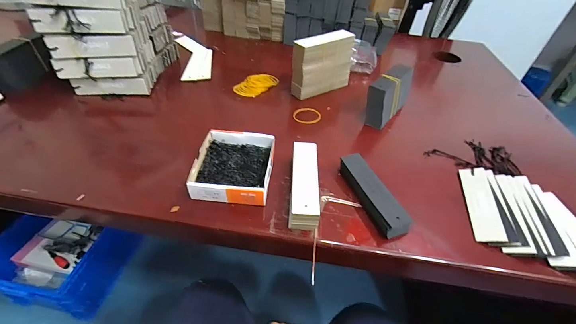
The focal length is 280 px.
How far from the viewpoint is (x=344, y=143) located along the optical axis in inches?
21.89

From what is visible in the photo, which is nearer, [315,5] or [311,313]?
[315,5]

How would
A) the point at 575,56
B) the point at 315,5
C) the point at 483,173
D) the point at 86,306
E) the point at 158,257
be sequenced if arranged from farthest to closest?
the point at 575,56, the point at 158,257, the point at 86,306, the point at 315,5, the point at 483,173

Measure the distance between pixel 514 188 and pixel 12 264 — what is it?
126.6cm

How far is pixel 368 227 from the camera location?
355mm

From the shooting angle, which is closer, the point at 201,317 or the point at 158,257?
the point at 201,317

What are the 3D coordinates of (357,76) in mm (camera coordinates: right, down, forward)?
(163, -200, 659)

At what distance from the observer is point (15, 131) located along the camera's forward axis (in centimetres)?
51.8

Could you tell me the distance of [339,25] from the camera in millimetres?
710

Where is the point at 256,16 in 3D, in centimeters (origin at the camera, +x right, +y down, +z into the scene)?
(-8.1, -37.8, 73.1)

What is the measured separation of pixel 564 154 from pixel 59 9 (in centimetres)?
90.4

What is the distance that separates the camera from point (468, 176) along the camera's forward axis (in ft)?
1.369

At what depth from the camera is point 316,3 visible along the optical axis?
69.2 cm

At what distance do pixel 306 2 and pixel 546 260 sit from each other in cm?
67.6

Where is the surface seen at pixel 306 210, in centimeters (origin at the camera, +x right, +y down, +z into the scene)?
(2.2, 5.7, 32.7)

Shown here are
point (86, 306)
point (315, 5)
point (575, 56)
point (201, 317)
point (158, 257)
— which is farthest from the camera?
point (575, 56)

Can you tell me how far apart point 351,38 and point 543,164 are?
475 mm

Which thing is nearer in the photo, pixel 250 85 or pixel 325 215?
pixel 325 215

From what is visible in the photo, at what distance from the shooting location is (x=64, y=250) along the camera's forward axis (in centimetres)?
91.1

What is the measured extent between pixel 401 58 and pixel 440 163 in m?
0.955

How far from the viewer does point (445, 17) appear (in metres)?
1.127

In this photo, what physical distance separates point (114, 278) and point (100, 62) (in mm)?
842

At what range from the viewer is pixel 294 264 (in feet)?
3.298
